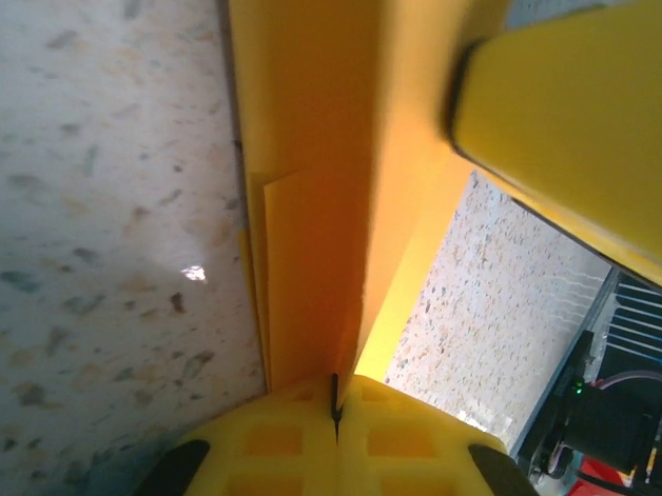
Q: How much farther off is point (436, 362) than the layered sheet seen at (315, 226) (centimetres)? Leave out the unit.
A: 7.7
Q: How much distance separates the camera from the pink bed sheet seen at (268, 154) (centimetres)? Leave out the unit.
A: Not in frame.
